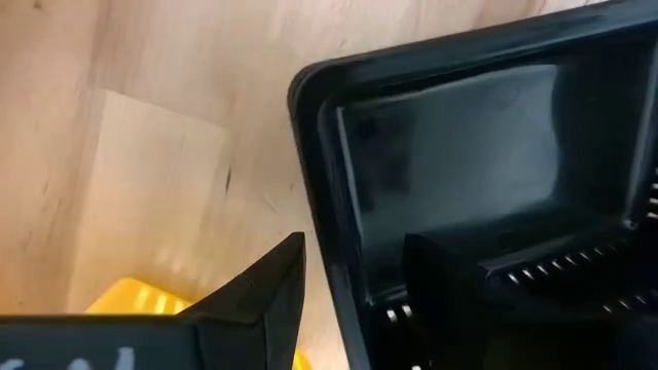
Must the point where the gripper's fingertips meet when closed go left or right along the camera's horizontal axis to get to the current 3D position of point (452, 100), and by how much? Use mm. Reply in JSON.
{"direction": "right", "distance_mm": 37}

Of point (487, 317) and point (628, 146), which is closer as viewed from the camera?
point (487, 317)

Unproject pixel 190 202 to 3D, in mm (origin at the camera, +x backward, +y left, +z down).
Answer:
(-128, 52, 6)

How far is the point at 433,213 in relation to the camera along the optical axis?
0.459 ft

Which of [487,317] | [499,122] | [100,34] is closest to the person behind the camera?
[487,317]

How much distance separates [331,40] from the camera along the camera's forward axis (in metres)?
0.117

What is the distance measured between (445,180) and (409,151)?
0.069ft

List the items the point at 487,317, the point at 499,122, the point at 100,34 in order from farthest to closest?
1. the point at 499,122
2. the point at 100,34
3. the point at 487,317

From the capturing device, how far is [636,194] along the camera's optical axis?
0.491 ft

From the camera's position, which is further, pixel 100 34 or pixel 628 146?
pixel 628 146

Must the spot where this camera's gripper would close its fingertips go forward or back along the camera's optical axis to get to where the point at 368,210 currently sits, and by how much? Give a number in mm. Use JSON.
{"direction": "forward", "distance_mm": 25}

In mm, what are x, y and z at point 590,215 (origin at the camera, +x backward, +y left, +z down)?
(-151, -120, 13)

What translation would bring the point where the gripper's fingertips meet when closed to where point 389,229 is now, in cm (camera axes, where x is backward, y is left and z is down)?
(-2.9, -1.5, -0.1)

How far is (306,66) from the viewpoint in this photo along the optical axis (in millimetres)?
119

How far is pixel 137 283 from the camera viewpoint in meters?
0.130

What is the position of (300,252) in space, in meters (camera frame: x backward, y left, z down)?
(-0.091, 0.007, 0.018)

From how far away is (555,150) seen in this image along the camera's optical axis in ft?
0.459

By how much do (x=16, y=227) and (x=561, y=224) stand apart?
220 mm

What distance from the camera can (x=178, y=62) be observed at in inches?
4.36

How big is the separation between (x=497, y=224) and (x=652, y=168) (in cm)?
7.3

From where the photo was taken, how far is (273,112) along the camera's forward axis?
12.2cm

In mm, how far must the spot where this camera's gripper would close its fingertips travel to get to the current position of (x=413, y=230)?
41

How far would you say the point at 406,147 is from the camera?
12.8cm

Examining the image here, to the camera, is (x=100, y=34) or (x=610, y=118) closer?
(x=100, y=34)

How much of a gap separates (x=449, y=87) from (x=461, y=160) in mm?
30

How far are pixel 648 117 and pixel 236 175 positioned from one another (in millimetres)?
173

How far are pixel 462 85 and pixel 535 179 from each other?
2.19 inches
